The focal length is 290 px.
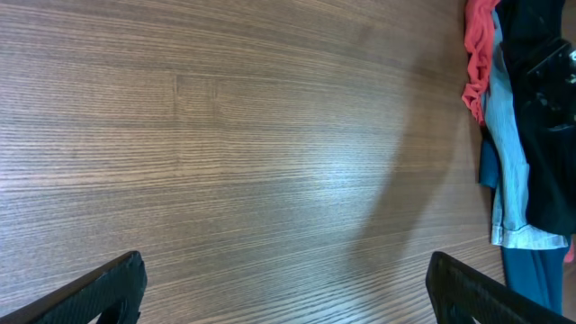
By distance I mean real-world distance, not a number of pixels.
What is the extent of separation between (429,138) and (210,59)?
1.128ft

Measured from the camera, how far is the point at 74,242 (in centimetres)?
21.7

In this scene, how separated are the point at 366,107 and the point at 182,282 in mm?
295

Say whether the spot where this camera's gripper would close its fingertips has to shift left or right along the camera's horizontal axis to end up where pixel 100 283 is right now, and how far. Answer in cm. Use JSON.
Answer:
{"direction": "left", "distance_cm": 4.7}

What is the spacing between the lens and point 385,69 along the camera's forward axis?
411 millimetres

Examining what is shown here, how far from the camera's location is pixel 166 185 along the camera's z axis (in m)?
0.25

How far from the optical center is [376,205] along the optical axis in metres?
0.38

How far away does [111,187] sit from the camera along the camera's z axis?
233 millimetres

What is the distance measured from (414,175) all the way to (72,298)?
1.400 feet

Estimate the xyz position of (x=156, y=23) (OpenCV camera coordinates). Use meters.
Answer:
(-0.119, -0.125, 0.261)

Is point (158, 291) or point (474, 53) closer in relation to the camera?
point (158, 291)

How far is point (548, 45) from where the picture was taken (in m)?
0.46

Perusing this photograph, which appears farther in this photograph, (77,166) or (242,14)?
(242,14)

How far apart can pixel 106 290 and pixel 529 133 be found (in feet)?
2.13

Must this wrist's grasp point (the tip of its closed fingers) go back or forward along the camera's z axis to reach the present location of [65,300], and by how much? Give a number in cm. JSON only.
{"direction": "back", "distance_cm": 3.2}

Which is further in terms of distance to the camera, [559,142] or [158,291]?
[559,142]

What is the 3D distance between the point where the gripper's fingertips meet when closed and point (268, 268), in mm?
214

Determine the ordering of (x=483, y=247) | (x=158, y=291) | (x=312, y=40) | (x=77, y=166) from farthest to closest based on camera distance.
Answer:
(x=483, y=247)
(x=312, y=40)
(x=158, y=291)
(x=77, y=166)

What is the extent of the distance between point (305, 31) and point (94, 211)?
11.23 inches

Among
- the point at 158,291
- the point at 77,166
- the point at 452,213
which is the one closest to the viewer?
the point at 77,166

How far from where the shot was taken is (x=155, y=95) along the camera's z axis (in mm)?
255

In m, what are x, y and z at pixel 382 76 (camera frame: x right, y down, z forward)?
(0.130, -0.121, 0.406)

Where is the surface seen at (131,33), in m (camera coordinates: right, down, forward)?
(-0.136, -0.112, 0.250)

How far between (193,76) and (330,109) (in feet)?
0.53

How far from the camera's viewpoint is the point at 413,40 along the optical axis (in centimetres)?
45.0

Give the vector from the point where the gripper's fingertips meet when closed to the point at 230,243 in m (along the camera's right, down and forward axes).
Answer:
(-0.054, 0.043, 0.183)

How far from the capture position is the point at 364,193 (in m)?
0.37
